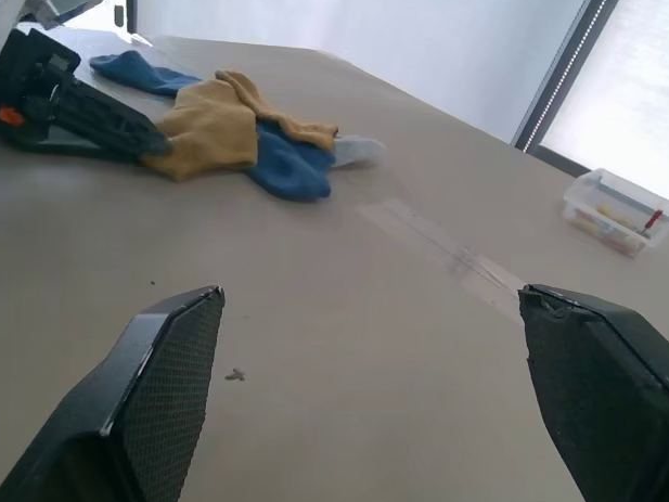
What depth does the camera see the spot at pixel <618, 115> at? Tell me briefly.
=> Approximately 71.8 cm.
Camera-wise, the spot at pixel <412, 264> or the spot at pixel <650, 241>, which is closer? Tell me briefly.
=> The spot at pixel <412, 264> is closer.
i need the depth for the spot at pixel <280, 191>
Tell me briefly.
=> Roughly 34.3 cm from the viewpoint.
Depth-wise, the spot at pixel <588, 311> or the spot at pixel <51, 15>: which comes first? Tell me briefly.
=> Pretty sure it's the spot at pixel <588, 311>.
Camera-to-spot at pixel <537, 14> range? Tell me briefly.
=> I'd estimate 74.7 cm.
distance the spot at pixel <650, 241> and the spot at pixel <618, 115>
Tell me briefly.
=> The distance is about 39.0 cm.
